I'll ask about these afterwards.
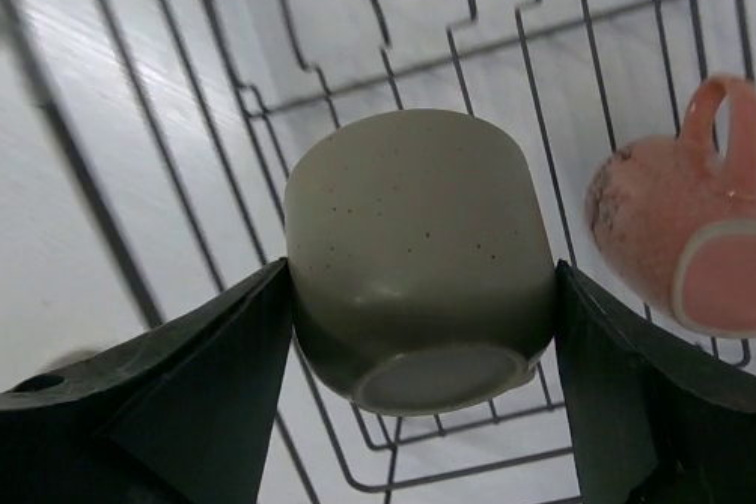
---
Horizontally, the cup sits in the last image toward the right.
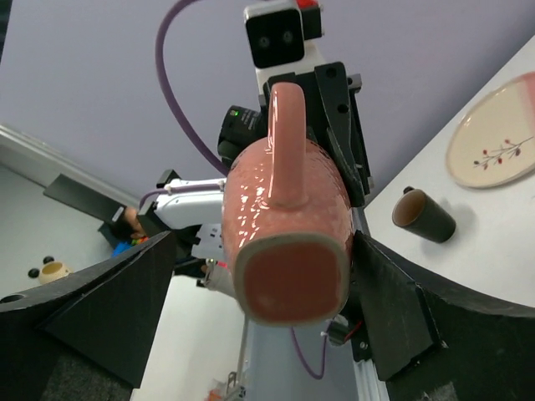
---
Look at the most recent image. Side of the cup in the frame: right.
